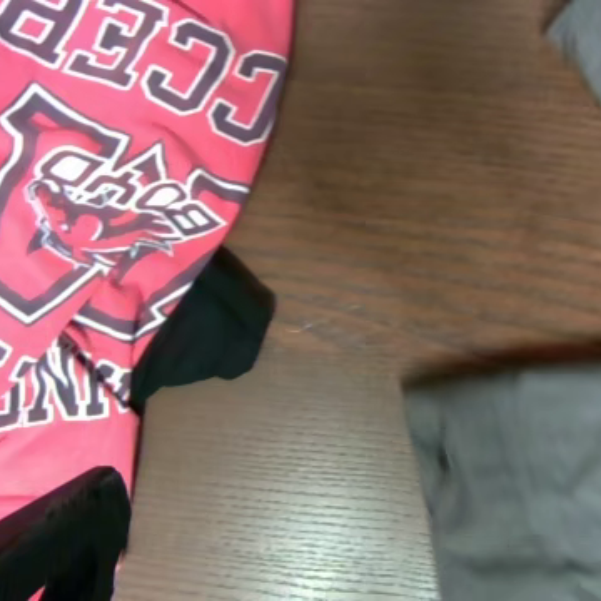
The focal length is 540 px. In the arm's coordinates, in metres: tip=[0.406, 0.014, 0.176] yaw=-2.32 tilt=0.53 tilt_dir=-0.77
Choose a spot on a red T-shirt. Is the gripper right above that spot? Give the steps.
Red T-shirt: pixel (52, 124)
Going straight down, the gripper lands at: (364, 394)
Gap right in the image ≈ -0.150 m
Gap up in the image ≈ 0.129 m
Image right, in the arm's axes = (cos(yaw), sin(yaw)) = (cos(-2.32), sin(-2.32)) = (-0.681, -0.732)
Image up, in the arm's axes = (-sin(yaw), cos(yaw)) = (0.732, -0.681)
Move = gap right · image right + gap up · image up = -0.150 · (-0.681, -0.732) + 0.129 · (0.732, -0.681) = (0.197, 0.022) m
Goal = tip + move = (0.406, 0.014) + (0.197, 0.022) = (0.603, 0.036) m
Distance to move = √(0.197² + 0.022²) = 0.198 m
Lined up (within 0.02 m)? 0.198 ≥ 0.02, so no
